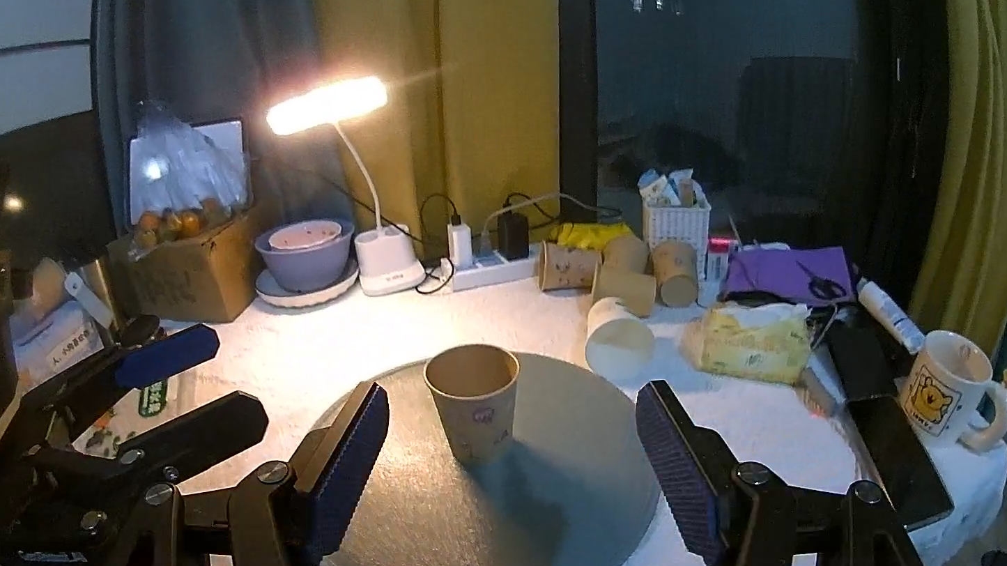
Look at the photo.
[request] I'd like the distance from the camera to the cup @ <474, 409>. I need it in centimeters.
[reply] 29.5 centimeters
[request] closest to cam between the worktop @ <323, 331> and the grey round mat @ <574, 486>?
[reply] the grey round mat
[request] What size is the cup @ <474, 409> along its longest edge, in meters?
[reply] 0.091 meters
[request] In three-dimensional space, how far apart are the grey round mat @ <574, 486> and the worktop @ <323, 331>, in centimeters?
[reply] 38.7 centimeters
